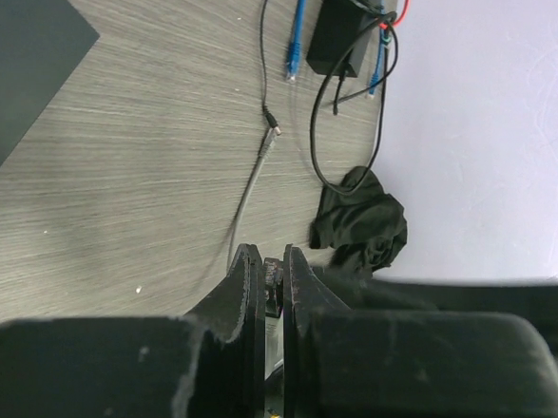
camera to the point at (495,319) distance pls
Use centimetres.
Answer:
3.4 cm
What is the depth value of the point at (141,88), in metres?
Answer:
0.276 m
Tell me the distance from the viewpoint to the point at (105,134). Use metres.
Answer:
0.260 m
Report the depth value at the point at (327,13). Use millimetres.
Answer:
450 mm
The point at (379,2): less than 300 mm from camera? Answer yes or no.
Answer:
no
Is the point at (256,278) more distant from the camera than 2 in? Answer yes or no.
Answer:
yes
